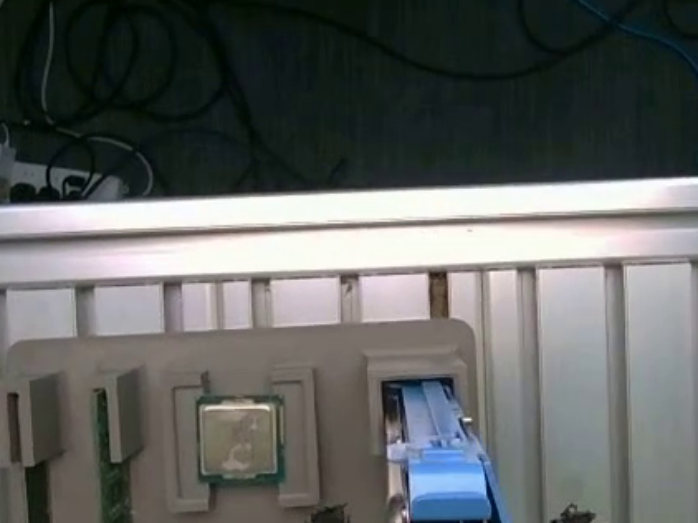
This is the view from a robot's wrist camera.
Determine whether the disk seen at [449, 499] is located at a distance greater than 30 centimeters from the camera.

No.

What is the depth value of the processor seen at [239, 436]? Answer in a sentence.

The range from the camera to the processor seen at [239, 436] is 27.5 centimeters.

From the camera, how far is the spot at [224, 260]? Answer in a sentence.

Measured from the camera, the spot at [224, 260] is 29.6 centimeters away.

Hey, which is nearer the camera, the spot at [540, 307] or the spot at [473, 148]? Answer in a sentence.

Comparing the spot at [540, 307] with the spot at [473, 148], the nearer to the camera is the spot at [540, 307].

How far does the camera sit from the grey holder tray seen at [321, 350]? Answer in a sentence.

The range from the camera to the grey holder tray seen at [321, 350] is 28.6 centimeters.

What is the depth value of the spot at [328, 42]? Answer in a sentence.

The spot at [328, 42] has a depth from the camera of 110.0 centimeters.

